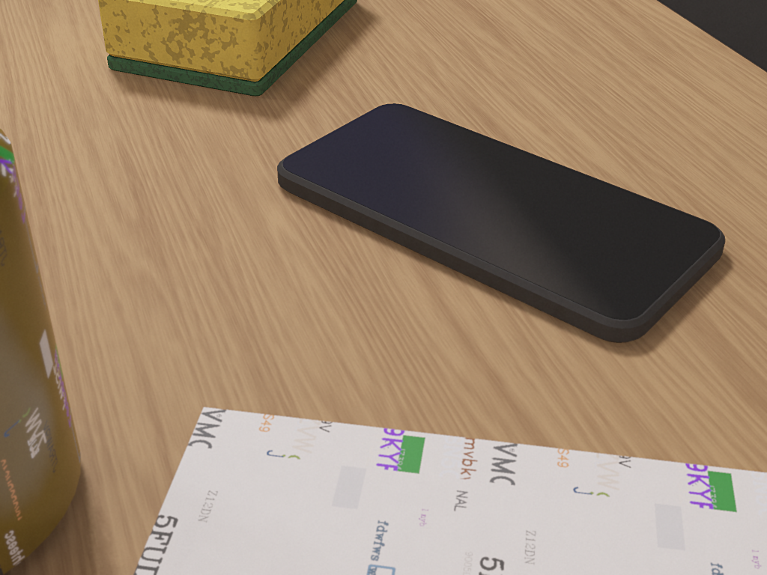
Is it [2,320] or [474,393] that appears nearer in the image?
[2,320]

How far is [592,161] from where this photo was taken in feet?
1.263

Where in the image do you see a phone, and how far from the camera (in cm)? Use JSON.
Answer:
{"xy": [508, 218], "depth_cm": 33.8}

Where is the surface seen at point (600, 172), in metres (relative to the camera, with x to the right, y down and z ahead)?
(0.078, -0.041, 0.378)

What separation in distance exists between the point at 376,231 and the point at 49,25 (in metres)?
0.224

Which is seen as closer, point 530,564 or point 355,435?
point 530,564

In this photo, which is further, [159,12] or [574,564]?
[159,12]

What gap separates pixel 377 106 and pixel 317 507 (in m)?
0.192

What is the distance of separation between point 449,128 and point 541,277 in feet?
0.311

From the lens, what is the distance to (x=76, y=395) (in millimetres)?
281

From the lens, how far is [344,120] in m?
0.407

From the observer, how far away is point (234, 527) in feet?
0.806

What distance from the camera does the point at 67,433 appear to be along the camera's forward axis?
24.0cm

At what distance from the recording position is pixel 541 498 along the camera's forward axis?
25.4cm

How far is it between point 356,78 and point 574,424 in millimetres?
212

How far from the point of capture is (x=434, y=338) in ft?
0.992

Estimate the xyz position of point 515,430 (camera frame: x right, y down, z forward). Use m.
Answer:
(0.034, 0.037, 0.273)

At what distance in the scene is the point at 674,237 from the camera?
0.331 meters
